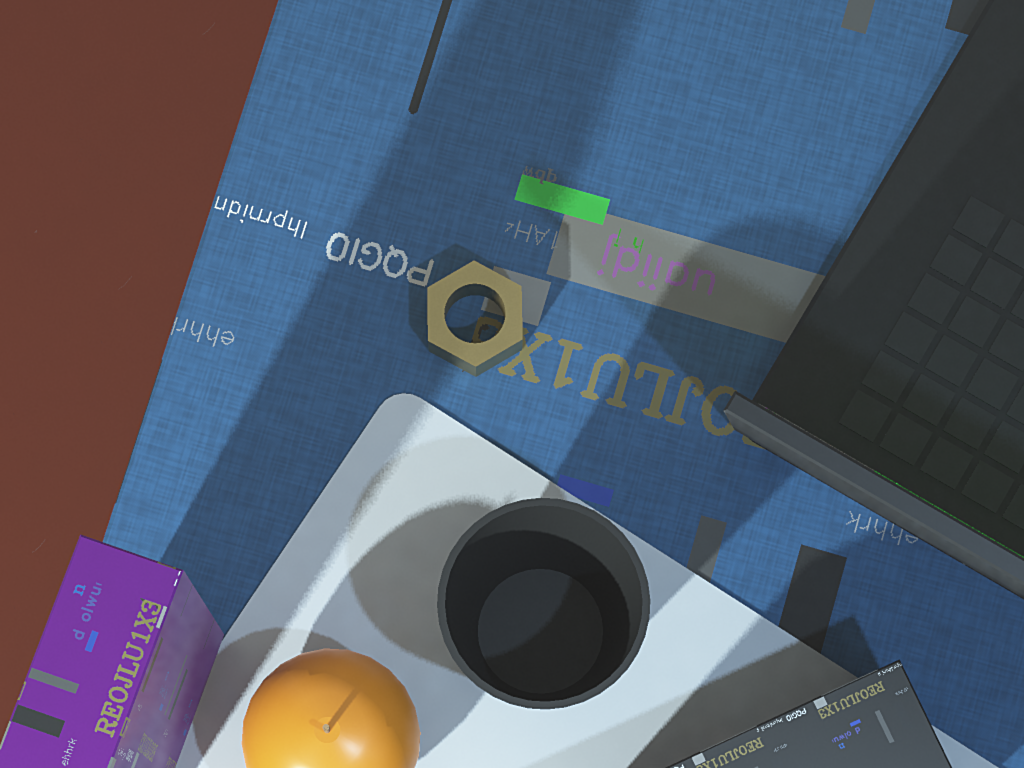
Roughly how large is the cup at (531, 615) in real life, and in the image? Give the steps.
Actual span ≈ 8.0 cm
Opposite edges: (469, 678), (618, 529)
Span in pixels = √((618 − 469)² + (678 − 529)²) = 211 px
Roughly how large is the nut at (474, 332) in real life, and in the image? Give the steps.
Actual span ≈ 4.7 cm
Opposite edges: (473, 261), (476, 376)
Span in pixels = √((476 − 473)² + (376 − 261)²) = 115 px
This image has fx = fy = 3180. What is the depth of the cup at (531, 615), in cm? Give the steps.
Distance from the camera = focal length × actual span / span in pixels = 3180 × 8.0 / 211 = 120.6 cm
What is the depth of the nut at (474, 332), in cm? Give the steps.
Distance from the camera = focal length × actual span / span in pixels = 3180 × 4.7 / 115 = 130.0 cm
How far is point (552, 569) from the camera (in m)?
1.286
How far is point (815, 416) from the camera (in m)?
1.294
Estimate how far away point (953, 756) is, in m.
1.277
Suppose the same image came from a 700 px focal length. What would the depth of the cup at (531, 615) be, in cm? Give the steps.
Distance from the camera = focal length × actual span / span in pixels = 700 × 8.0 / 211 = 26.5 cm
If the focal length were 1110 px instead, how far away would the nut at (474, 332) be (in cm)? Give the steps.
Distance from the camera = focal length × actual span / span in pixels = 1110 × 4.7 / 115 = 45.4 cm
